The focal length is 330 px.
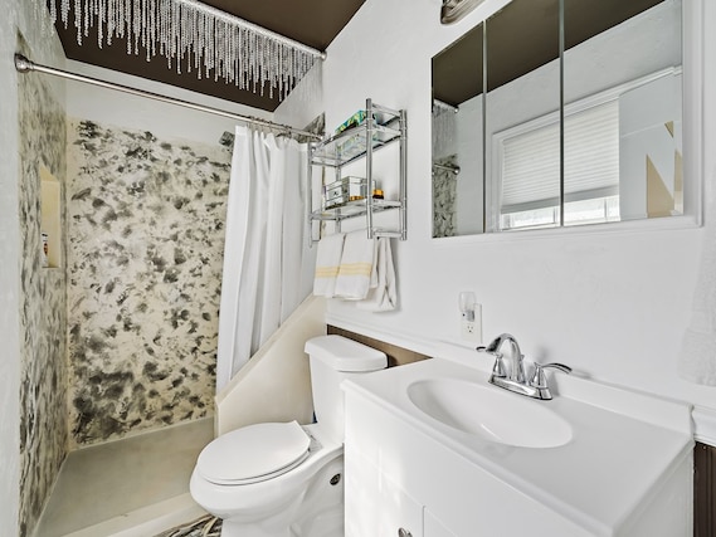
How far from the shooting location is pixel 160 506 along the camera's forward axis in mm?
1532

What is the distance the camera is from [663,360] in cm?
75

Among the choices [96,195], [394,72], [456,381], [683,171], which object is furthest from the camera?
[96,195]

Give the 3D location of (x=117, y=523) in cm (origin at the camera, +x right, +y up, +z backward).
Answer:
(-107, -113, -143)

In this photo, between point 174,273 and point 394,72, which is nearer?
point 394,72

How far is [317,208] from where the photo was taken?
2120 mm

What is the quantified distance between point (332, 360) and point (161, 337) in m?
1.50

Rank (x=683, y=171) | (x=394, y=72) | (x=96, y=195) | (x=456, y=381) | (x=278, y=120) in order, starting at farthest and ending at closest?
(x=278, y=120), (x=96, y=195), (x=394, y=72), (x=456, y=381), (x=683, y=171)

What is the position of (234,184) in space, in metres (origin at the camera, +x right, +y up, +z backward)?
(-0.72, 0.49, -1.90)

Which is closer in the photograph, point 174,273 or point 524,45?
point 524,45

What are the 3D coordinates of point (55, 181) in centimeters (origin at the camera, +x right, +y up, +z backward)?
(-164, 47, -173)

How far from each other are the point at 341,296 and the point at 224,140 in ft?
5.28

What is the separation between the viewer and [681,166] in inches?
29.2

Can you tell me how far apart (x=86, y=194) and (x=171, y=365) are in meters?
1.24

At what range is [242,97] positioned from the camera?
8.00ft

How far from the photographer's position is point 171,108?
2254mm

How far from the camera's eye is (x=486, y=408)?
964mm

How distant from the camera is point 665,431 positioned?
721 mm

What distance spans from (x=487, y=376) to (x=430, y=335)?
28cm

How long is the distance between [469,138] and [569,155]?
346 mm

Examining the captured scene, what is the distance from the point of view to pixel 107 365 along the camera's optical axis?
2.06 m

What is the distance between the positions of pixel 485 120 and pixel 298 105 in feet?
5.22

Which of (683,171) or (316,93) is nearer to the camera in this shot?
(683,171)
